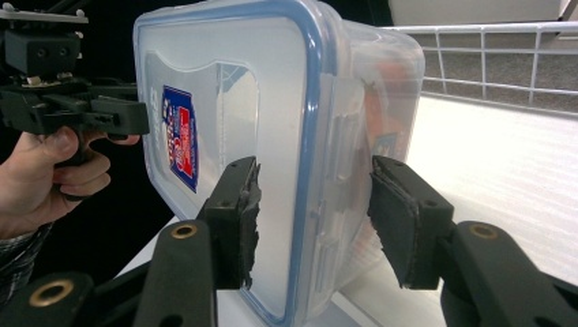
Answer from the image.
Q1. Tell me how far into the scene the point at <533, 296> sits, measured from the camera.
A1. ~4.9 centimeters.

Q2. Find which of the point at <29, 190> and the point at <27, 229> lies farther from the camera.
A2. The point at <27, 229>.

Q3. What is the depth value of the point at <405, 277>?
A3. ~7.4 centimeters.

